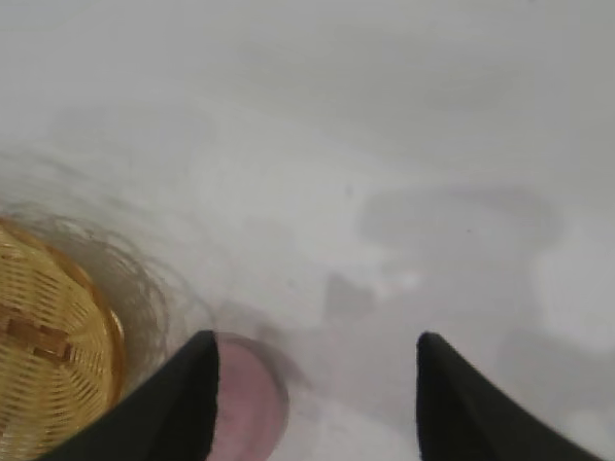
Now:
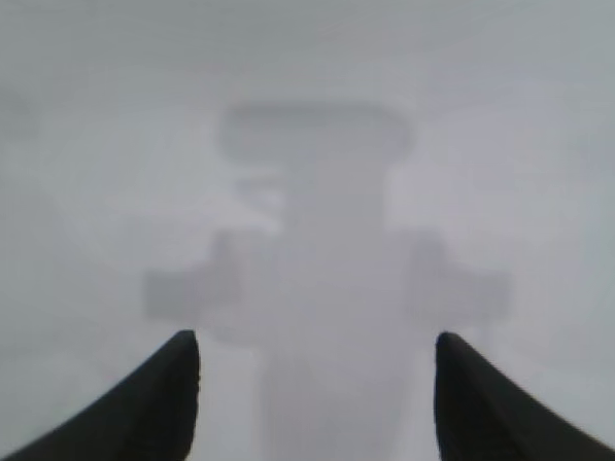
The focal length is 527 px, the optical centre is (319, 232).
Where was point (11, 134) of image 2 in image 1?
[447, 112]
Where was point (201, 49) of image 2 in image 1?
out of view
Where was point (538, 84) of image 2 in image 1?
out of view
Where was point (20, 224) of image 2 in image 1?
[432, 197]
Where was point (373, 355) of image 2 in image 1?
out of view
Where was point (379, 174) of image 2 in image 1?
out of view
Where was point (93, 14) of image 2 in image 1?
[559, 14]
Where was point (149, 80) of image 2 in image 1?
[603, 84]
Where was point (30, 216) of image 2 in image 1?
[444, 192]
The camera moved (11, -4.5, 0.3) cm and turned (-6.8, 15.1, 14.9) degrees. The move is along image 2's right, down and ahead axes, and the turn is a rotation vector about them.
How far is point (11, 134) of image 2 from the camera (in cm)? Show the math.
Match in image 1: (447, 112)
Lens distortion: small
With the camera's turn undone = (447, 112) rotated by (6.8, -15.1, -14.9) degrees = (265, 36)
Shift in x = 265 − 11 = 254 px
Pixels from centre = 265 − 319 = -54 px
Depth = (focal length × move right − pixels from centre × move ahead) ÷ shift = (527 × 11 − (-54) × 0.3) ÷ 254 = (5797 − (-16.2)) ÷ 254 = 5813.2 ÷ 254 = 22.9 cm
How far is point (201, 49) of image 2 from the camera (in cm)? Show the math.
Match in image 1: out of view, so can't triangulate
Depth ≈ 23.4 cm
